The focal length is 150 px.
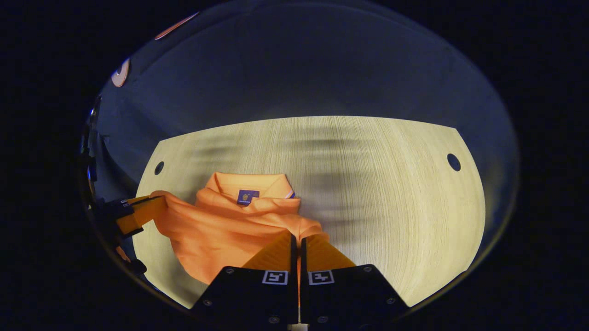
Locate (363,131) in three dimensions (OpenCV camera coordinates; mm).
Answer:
(158, -100, 305)

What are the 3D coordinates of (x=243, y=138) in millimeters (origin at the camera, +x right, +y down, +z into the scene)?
(-127, -86, 339)

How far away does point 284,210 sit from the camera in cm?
22.8

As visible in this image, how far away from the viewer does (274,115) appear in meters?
0.345

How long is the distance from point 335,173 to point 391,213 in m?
0.135

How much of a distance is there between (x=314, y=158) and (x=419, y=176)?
23.6 cm

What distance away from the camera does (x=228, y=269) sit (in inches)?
2.43

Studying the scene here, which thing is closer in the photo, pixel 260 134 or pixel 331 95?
pixel 331 95

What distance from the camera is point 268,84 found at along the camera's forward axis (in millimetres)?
249

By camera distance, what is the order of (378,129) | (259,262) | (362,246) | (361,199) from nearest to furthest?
(259,262) → (362,246) → (361,199) → (378,129)

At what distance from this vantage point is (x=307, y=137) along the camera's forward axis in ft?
1.032

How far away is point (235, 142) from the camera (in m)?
0.337

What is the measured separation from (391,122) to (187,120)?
1.859 feet

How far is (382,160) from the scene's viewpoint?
26.1cm

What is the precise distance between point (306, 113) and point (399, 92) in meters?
0.239

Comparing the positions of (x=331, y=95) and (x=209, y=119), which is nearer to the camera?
(x=331, y=95)

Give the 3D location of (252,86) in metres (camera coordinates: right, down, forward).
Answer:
(-0.089, -0.197, 0.254)

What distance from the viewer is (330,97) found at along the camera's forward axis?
0.895 feet

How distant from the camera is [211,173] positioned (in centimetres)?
30.0

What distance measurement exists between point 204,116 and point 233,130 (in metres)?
0.100

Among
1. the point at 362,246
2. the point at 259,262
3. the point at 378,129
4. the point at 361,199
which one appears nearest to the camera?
the point at 259,262

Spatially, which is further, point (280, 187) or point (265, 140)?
point (265, 140)

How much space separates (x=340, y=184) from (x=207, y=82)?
35.8 centimetres
